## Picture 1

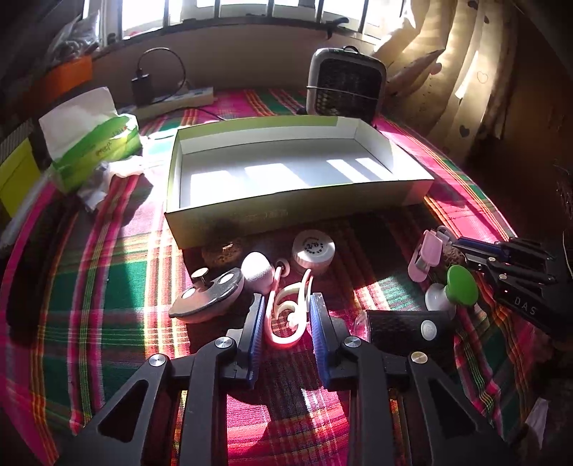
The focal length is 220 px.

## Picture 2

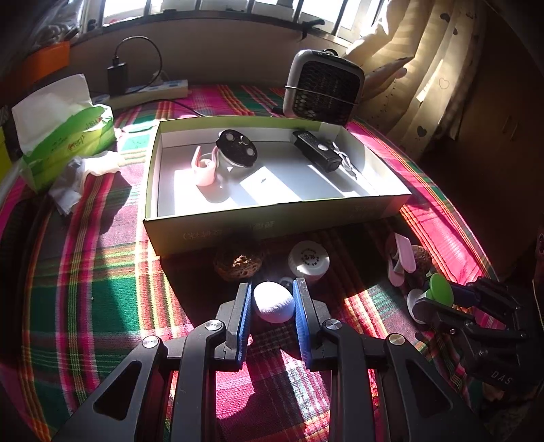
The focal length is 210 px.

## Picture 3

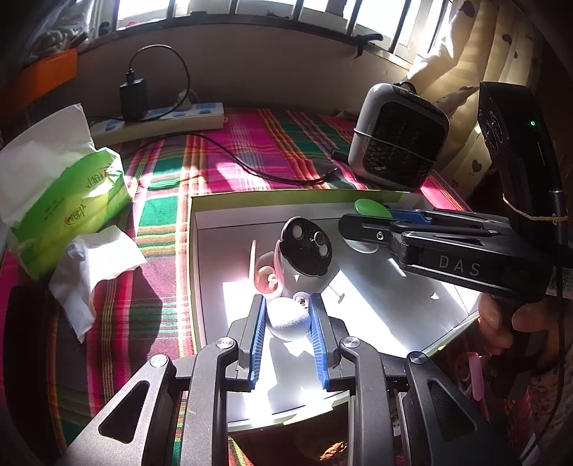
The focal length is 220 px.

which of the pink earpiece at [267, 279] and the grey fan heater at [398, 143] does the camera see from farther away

It's the grey fan heater.

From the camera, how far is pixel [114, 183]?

14.2cm from the camera.

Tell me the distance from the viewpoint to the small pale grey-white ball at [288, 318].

I'd say 10.5cm.

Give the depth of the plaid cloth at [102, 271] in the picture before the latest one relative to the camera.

Roughly 11.0cm.

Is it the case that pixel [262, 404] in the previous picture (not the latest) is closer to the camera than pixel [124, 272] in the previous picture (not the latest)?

yes

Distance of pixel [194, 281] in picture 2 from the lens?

I'd estimate 12.5cm.

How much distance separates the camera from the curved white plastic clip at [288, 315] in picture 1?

The depth is 11.6cm.

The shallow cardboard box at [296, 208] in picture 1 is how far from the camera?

Its depth is about 15.4cm.

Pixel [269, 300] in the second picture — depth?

Estimated at 10.5cm.

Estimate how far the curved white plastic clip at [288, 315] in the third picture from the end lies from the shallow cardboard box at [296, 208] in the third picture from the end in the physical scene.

About 7.5cm.

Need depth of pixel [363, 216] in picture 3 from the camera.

It's 14.3cm away.

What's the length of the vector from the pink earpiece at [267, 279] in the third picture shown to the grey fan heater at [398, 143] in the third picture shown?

Roughly 21.8cm in a straight line.

